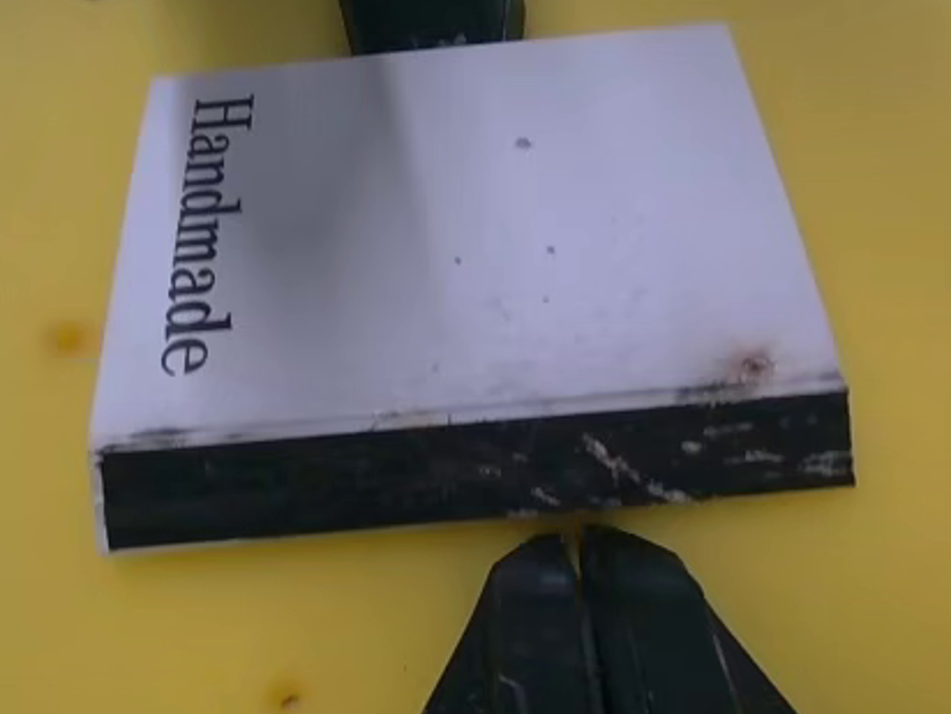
Q1. How wide do my fingers need to spread to hold the matchbox at (465,239)?
A1. Close to 84 mm.

